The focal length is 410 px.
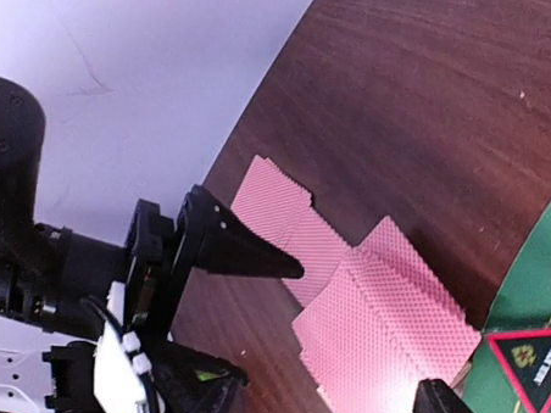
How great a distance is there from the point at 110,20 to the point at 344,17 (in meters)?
0.249

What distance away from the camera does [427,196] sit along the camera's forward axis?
264 millimetres

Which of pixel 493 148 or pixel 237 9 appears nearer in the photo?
pixel 493 148

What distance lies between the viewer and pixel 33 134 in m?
0.140

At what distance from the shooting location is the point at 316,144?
35.9 centimetres

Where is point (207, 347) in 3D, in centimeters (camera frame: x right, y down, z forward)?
(-7.4, 15.0, 42.1)

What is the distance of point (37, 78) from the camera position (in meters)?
0.395

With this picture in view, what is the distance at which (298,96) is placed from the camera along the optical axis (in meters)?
0.395

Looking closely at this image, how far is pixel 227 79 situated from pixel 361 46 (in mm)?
199

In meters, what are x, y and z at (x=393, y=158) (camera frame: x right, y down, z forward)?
(0.086, -0.035, 0.292)

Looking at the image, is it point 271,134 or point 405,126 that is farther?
point 271,134

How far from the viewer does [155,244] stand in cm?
19.0

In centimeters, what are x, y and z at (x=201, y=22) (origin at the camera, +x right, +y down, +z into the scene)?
(-8.8, -20.6, 43.3)

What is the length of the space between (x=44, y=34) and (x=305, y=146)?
30.6 cm

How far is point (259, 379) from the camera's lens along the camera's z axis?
351 mm

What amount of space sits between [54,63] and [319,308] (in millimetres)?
375

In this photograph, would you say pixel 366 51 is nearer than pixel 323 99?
Yes

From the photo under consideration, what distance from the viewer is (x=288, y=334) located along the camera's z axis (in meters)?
0.335

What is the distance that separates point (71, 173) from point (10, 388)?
272mm

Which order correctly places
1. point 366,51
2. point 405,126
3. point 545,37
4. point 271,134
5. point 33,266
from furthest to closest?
point 271,134
point 366,51
point 405,126
point 545,37
point 33,266

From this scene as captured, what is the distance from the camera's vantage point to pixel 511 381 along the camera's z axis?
0.599ft

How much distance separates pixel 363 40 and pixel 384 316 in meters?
0.239

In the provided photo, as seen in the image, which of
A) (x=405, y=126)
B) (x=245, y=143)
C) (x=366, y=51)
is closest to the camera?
(x=405, y=126)
